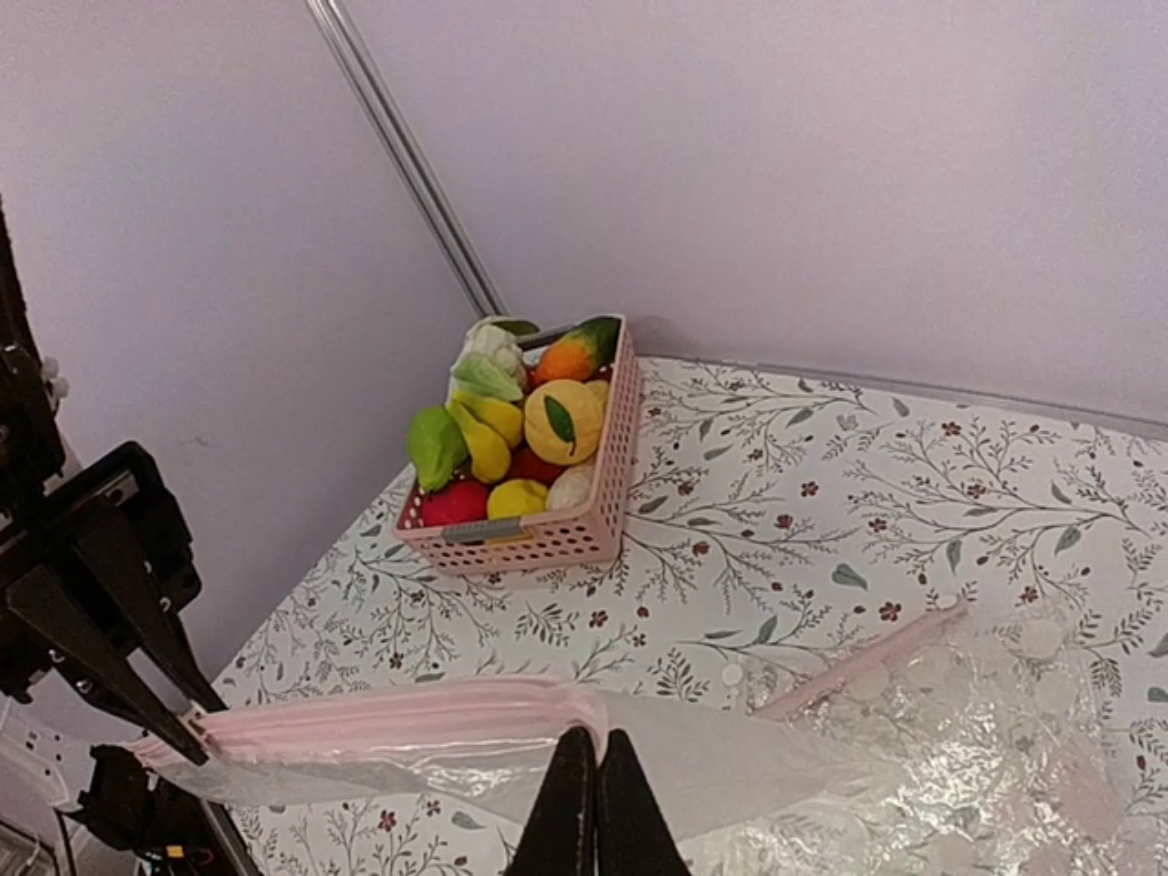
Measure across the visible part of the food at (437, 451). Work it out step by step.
Actual size ≈ 7.2 cm
Edge pixels: (423, 411), (448, 480)
Size in the image = √((448 − 423)² + (480 − 411)²) = 73 px
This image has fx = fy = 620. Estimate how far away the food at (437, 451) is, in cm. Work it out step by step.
Depth = focal length × actual size ÷ size in the image = 620 × 7.2 ÷ 73 = 61.2 cm
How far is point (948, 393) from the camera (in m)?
0.53
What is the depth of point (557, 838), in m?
0.06
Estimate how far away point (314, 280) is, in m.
0.72
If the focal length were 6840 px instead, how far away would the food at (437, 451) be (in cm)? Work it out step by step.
Depth = focal length × actual size ÷ size in the image = 6840 × 7.2 ÷ 73 = 674.6 cm
